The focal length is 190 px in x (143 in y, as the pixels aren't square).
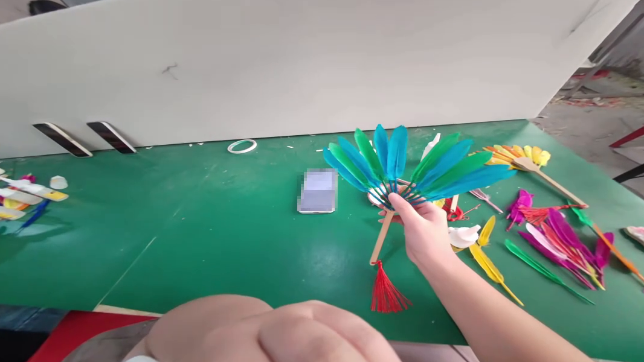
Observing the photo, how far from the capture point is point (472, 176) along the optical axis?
0.646 feet

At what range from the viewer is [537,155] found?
385 millimetres

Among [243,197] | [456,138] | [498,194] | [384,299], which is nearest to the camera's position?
[456,138]

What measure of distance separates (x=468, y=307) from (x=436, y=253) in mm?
71

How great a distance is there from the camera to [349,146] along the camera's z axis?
0.23 meters

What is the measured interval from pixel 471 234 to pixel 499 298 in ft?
0.28

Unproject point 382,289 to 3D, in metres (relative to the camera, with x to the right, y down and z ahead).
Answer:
(0.085, 0.202, 0.254)

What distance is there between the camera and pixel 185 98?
0.71 m

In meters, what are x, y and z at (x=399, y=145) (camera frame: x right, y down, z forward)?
(0.086, -0.053, 0.206)

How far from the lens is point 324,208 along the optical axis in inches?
14.98

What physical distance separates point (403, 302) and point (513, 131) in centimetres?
58.9

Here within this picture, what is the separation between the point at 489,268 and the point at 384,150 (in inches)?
10.63

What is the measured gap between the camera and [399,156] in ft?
0.70

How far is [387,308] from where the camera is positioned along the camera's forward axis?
0.24 metres

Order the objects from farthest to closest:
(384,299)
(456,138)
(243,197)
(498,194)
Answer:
(243,197)
(498,194)
(384,299)
(456,138)

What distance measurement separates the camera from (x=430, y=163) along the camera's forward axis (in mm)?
207

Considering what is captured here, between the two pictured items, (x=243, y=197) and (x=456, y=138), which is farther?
(x=243, y=197)

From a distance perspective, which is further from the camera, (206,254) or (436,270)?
(206,254)

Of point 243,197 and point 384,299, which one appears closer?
point 384,299

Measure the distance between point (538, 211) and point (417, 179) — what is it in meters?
0.28

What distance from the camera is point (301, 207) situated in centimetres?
39.7

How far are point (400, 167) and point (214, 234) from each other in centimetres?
38.9

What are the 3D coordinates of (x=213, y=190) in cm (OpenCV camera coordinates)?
(-26.9, 3.1, 48.5)
